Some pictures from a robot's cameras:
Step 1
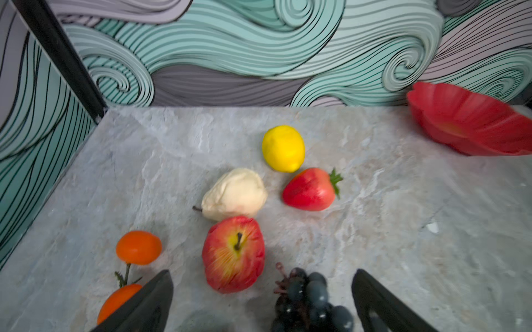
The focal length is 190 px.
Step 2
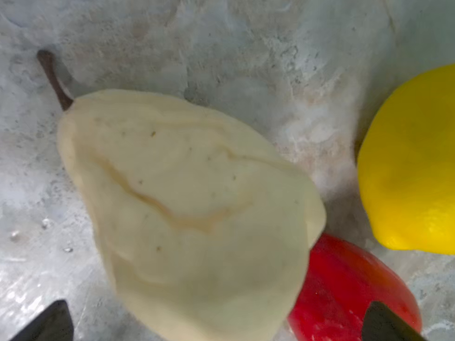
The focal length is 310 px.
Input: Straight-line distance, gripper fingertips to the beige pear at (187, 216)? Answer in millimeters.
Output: 40
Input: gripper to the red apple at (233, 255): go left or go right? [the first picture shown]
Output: left
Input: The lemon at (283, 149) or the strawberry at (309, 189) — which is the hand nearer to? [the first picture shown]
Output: strawberry
